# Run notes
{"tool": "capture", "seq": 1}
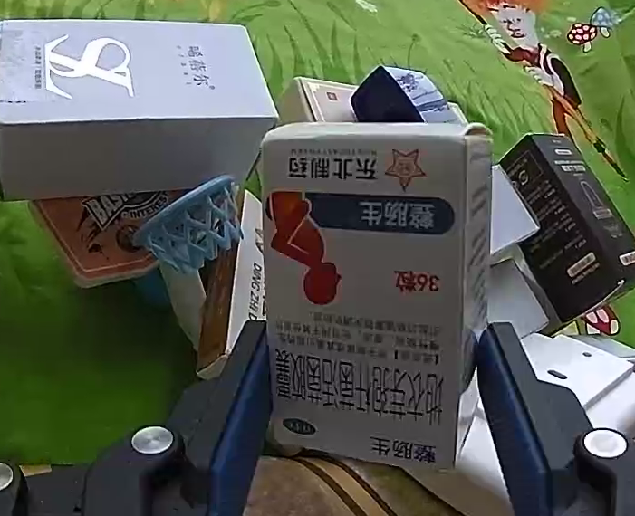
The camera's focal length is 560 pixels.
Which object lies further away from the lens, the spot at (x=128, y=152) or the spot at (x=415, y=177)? The spot at (x=128, y=152) is further.
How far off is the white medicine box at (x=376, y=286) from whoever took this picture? 100 mm, roughly.
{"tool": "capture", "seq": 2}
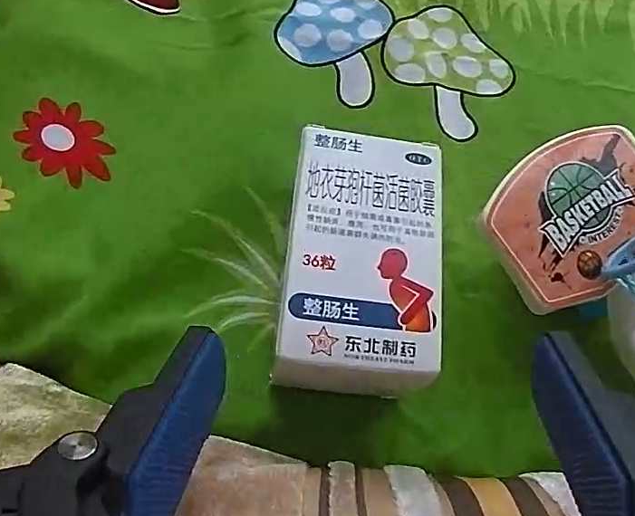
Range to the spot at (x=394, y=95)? It's 209 mm away.
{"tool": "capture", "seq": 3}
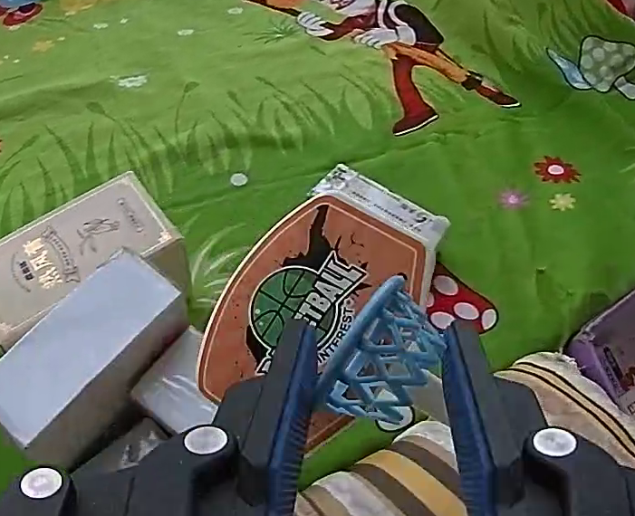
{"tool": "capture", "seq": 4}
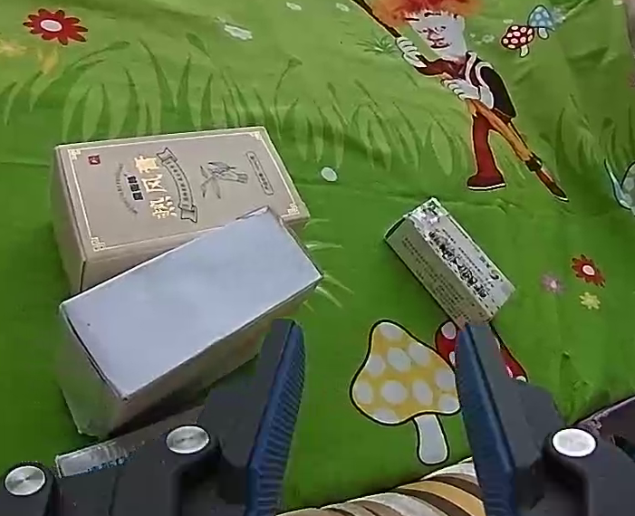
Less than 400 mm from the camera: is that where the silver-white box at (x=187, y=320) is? yes
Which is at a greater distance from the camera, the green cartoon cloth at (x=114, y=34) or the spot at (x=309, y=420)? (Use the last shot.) The green cartoon cloth at (x=114, y=34) is deeper.
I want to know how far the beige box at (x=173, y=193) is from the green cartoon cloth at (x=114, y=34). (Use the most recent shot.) Somewhere around 165 mm.
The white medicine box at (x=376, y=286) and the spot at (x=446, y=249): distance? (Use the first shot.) My estimate is 14 mm.
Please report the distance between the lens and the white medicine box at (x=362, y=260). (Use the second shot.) Roughly 142 mm from the viewpoint.
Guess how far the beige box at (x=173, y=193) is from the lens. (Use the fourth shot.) Somewhere near 208 mm.
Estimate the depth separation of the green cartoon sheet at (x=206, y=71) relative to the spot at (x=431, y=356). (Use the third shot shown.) About 273 mm.
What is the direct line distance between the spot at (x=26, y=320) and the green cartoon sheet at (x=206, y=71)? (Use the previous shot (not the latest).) Just about 248 mm.
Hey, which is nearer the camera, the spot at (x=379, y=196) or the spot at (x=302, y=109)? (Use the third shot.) The closer one is the spot at (x=379, y=196).
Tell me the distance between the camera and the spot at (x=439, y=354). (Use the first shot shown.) Estimated at 99 mm.
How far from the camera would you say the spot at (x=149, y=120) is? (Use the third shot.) 356 mm, roughly.
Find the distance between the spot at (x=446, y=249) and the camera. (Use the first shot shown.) I'd say 95 mm.
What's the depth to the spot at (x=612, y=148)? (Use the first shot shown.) Somewhere near 485 mm.
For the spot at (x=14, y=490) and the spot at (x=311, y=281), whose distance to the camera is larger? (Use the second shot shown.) Probably the spot at (x=311, y=281).
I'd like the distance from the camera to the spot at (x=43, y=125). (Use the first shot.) Roughly 128 mm from the viewpoint.
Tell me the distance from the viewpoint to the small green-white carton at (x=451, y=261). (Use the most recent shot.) Somewhere near 297 mm.
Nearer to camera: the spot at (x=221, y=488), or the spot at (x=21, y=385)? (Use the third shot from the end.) The spot at (x=221, y=488) is in front.
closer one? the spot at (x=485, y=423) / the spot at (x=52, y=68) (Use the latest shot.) That's the spot at (x=485, y=423).
